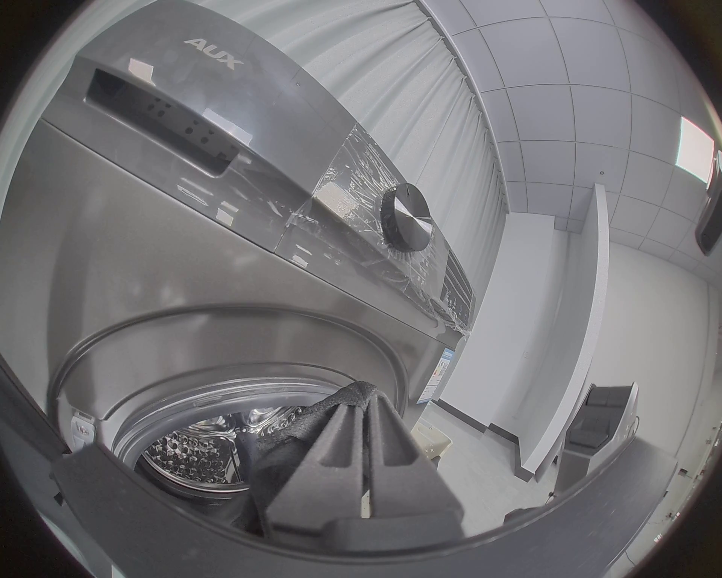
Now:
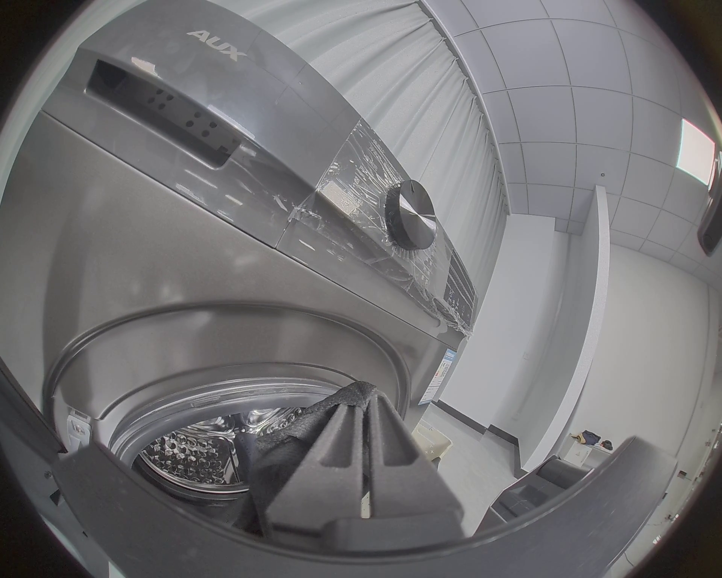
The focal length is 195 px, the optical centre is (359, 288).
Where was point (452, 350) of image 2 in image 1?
[450, 350]
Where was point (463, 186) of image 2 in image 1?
[461, 185]
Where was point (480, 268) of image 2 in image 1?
[479, 268]
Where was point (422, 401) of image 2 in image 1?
[420, 400]
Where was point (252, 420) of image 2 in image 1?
[252, 420]
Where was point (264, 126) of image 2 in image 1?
[260, 135]
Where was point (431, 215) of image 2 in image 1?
[427, 217]
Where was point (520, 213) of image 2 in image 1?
[519, 211]
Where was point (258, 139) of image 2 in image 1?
[255, 147]
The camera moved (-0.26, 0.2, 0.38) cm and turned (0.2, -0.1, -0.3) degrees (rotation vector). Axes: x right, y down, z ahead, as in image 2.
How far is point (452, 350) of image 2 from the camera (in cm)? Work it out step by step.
Same point in image 1: (450, 350)
Lens distortion: too large to triangulate
Estimated depth ~ 35.5 cm
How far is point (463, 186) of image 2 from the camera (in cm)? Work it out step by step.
Same point in image 1: (461, 185)
Lens distortion: too large to triangulate
Estimated depth ~ 130.2 cm
